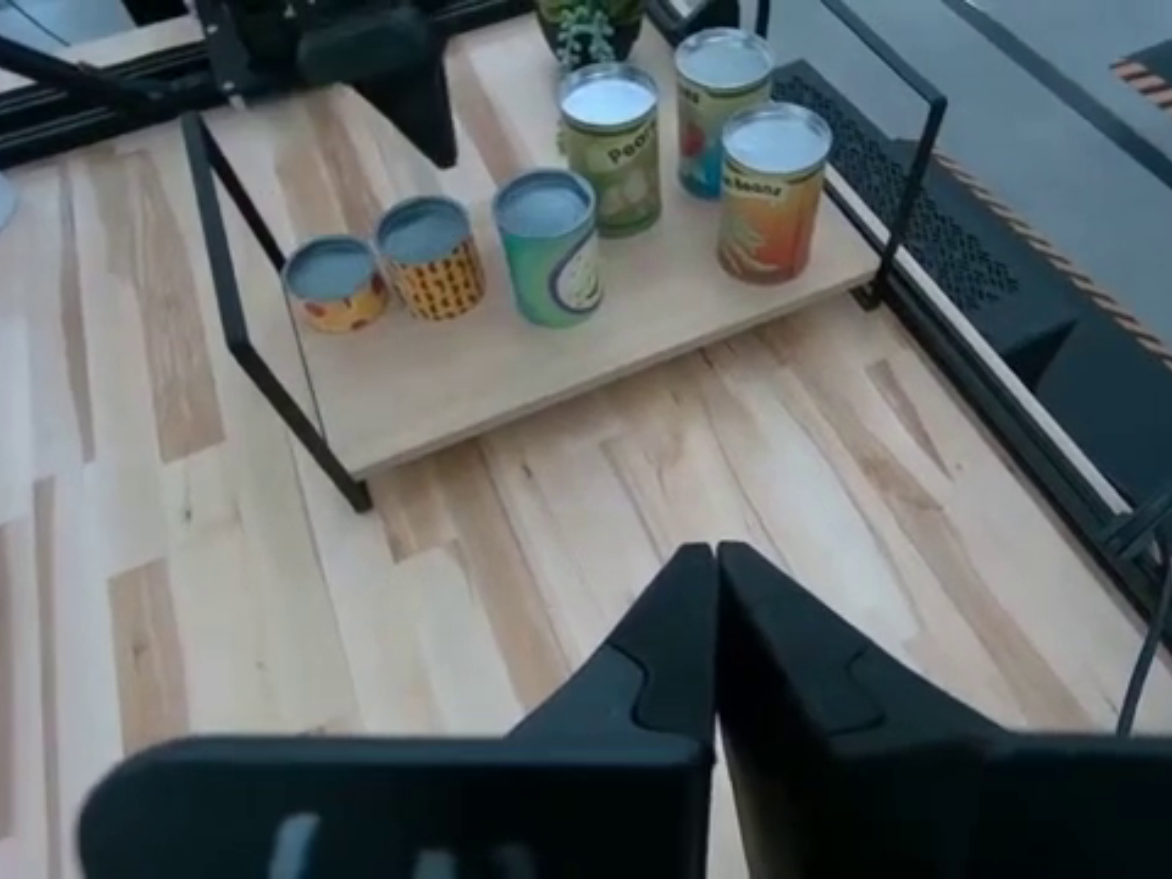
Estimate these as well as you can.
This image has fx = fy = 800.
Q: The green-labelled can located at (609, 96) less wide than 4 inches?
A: yes
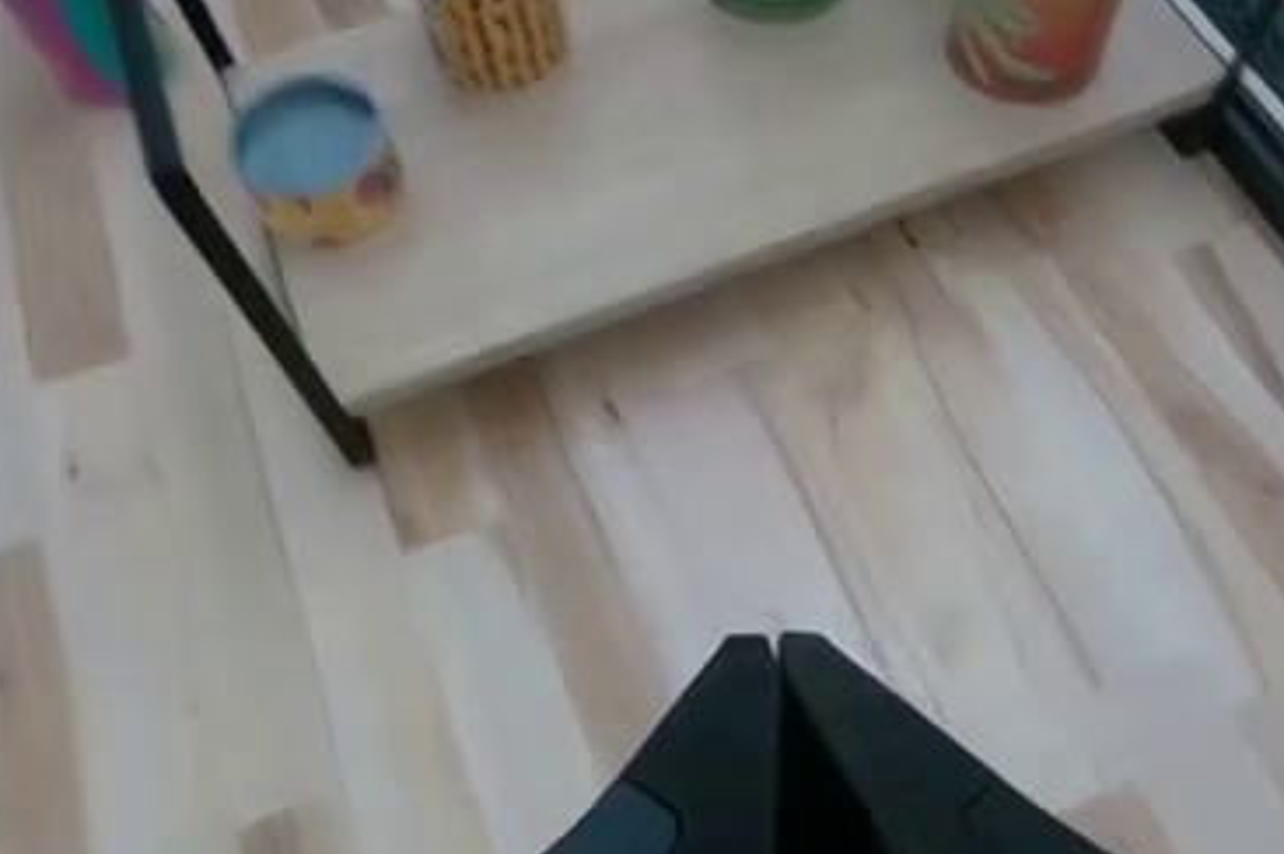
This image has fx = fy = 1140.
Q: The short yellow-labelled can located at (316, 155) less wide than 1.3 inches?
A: no
